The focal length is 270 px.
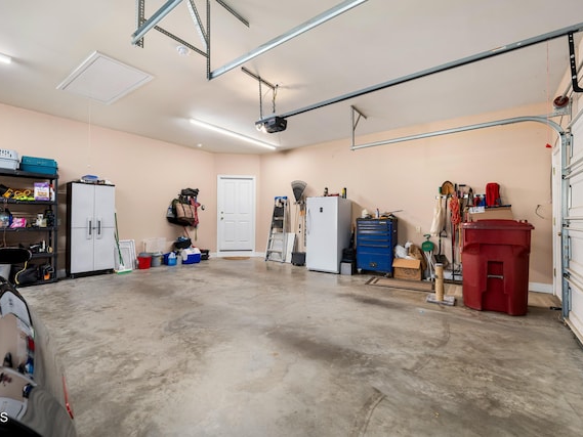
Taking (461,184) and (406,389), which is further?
(461,184)

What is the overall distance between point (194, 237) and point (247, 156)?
280 cm

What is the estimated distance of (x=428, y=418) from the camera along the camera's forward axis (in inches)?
61.6

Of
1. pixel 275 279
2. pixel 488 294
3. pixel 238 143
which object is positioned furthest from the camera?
pixel 238 143

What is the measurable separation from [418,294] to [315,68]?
3533 mm

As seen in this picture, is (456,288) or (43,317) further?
(456,288)

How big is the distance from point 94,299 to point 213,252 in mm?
4008

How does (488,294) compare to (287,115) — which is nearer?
(488,294)

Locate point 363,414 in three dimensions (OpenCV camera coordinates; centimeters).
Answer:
(41, 114, 157)

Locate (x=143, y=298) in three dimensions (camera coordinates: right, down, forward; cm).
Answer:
(-207, 112, 367)

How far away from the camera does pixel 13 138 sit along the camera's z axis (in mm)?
4459

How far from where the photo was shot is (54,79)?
11.8ft

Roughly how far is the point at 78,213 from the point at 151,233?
171cm

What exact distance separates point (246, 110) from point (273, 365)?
156 inches

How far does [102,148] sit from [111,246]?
2.07 m

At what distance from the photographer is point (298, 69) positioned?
340 cm

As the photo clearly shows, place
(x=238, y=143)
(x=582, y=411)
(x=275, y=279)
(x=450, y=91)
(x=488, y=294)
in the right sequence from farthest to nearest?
(x=238, y=143) > (x=275, y=279) > (x=450, y=91) > (x=488, y=294) > (x=582, y=411)

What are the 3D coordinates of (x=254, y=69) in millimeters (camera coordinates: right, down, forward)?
(-472, -1885, 3366)

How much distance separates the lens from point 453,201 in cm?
488

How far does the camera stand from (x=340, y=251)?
223 inches

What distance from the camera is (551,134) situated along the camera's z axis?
4.27 meters

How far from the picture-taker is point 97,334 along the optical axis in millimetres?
2535

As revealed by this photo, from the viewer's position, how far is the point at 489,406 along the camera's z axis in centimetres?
167
